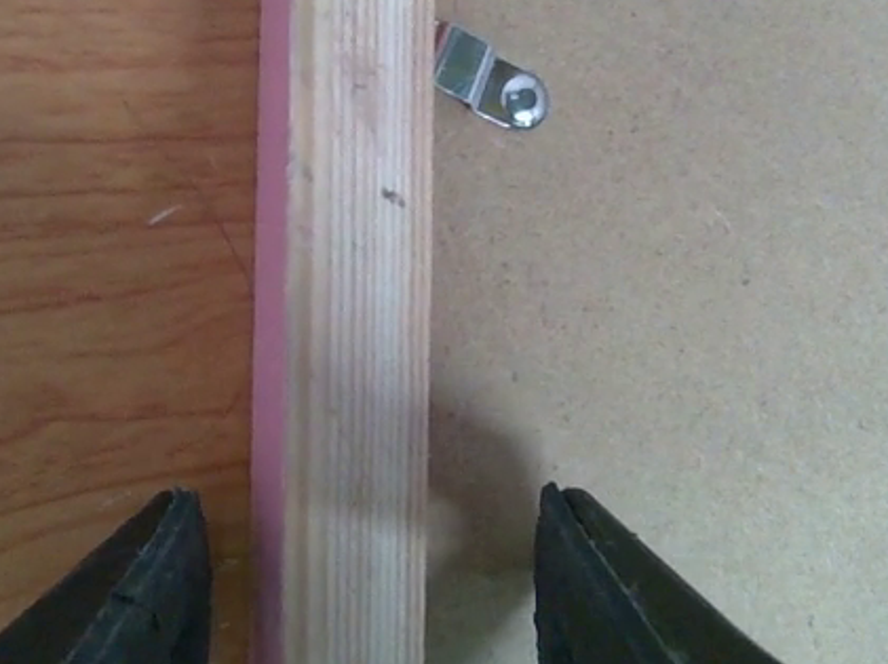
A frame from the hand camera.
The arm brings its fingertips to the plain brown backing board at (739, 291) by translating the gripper 2.0 inches right, 0.7 inches up and 1.1 inches forward.
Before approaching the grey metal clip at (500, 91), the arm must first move 0.6 inches right and 1.8 inches up.
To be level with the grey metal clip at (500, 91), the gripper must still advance 1.1 inches.
